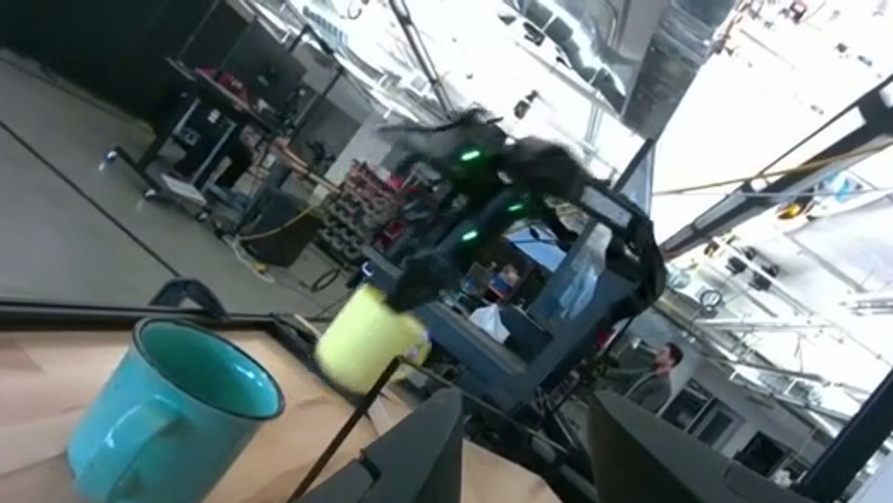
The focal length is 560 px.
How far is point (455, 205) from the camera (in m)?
0.593
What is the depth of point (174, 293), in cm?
76.9
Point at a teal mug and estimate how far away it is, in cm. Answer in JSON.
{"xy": [184, 403], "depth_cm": 32.9}
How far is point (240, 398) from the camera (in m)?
0.418
